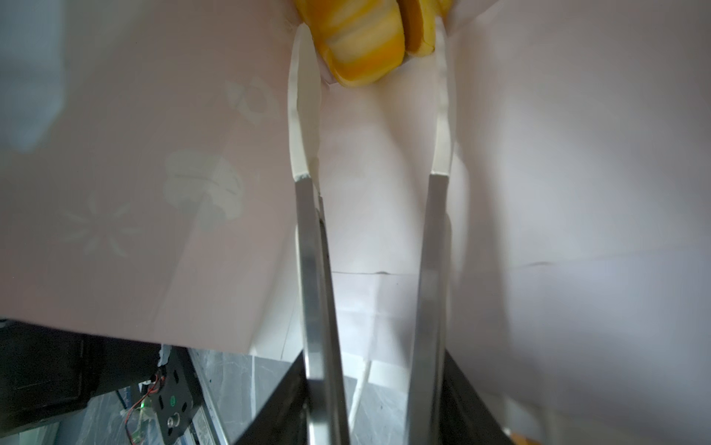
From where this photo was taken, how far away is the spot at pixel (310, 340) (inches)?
3.1 in.

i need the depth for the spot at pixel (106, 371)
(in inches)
10.0 in.

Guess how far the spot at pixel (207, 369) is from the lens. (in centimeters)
28.4 cm.

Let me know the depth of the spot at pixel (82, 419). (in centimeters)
40.1 cm.

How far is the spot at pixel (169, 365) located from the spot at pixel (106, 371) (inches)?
2.3 in.

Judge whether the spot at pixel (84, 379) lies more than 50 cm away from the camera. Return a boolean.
False

